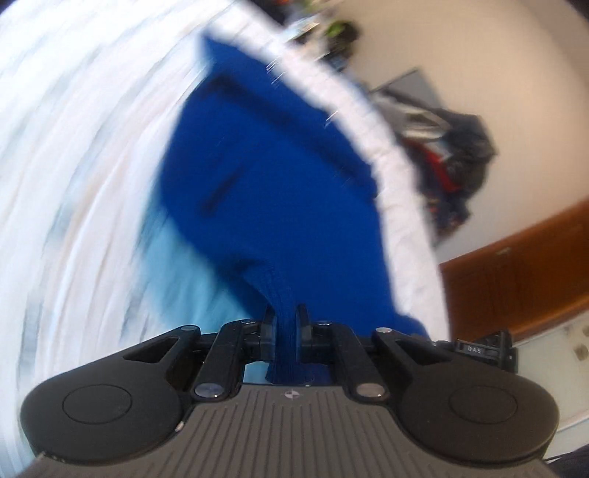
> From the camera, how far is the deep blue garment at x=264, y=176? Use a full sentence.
The camera is separated from the deep blue garment at x=264, y=176 by 300 mm.
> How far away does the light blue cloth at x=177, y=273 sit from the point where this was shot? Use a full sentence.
The range from the camera to the light blue cloth at x=177, y=273 is 184 mm.
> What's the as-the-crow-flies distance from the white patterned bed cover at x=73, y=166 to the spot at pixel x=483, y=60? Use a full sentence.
distance from the white patterned bed cover at x=73, y=166 to the spot at pixel x=483, y=60 is roughly 2915 mm
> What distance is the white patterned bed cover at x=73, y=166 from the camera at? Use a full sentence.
The camera's distance to the white patterned bed cover at x=73, y=166 comes out to 141 mm.
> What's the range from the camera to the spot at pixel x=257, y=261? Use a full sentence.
The range from the camera to the spot at pixel x=257, y=261 is 245 mm.
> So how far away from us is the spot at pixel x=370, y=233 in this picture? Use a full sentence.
The spot at pixel x=370, y=233 has a depth from the camera of 464 mm.
